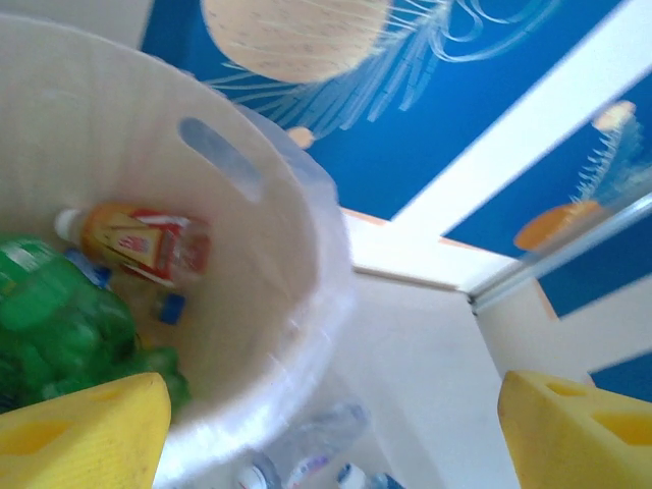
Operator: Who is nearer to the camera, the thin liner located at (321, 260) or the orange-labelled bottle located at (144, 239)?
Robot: The thin liner, by the look of it.
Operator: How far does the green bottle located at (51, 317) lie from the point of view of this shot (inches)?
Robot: Its depth is about 10.4 in.
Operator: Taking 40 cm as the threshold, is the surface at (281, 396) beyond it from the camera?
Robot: no
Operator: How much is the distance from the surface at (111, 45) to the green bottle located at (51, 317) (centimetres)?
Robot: It comes to 18.8 cm.
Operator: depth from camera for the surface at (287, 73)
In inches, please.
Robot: I'd say 16.2 in.
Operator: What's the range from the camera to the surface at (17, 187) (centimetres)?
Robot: 32.2 cm.
